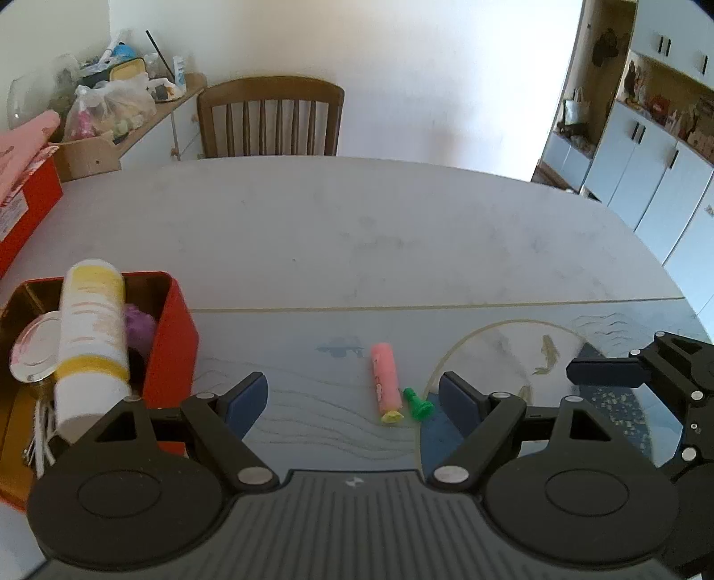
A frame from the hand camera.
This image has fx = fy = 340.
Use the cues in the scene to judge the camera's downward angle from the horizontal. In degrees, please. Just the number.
46
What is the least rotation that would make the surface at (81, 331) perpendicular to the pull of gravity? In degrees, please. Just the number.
15
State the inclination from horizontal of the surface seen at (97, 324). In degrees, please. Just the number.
35
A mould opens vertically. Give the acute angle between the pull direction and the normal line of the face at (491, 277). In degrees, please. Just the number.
0
